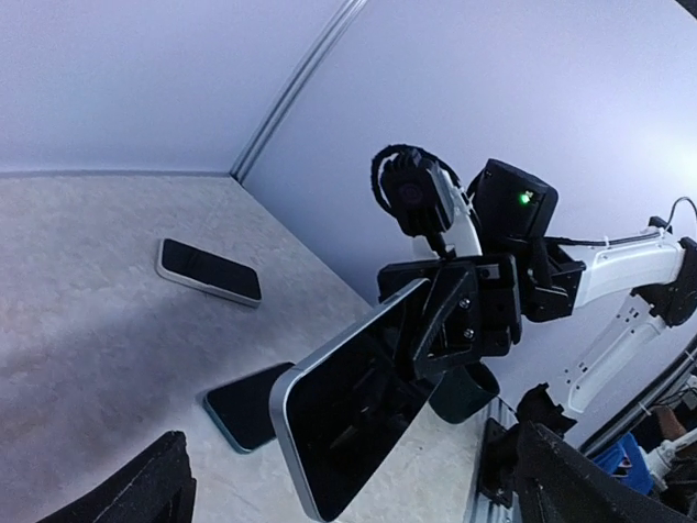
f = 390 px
Question: Is the point at column 416, row 281 located more distant from the camera compared to the point at column 92, row 379?
(a) Yes (b) No
Answer: b

Question: the depth at the point at column 137, row 296?
(a) 20 cm (b) 14 cm (c) 39 cm (d) 28 cm
Answer: c

Question: How much farther from the viewer is the point at column 246, row 278 than the point at column 72, row 314?
(a) 8 cm (b) 22 cm (c) 13 cm
Answer: b

Question: What is the distance between the camera and the point at column 310, row 186?
(a) 83 cm (b) 183 cm (c) 876 cm (d) 400 cm
Answer: a

Question: Need depth of the point at column 657, row 167 from the camera.
(a) 55 cm (b) 88 cm (c) 35 cm (d) 139 cm
Answer: a

Question: How far are the point at column 416, row 281 and the point at column 92, row 379 from each other?
(a) 48 cm (b) 83 cm (c) 28 cm
Answer: c

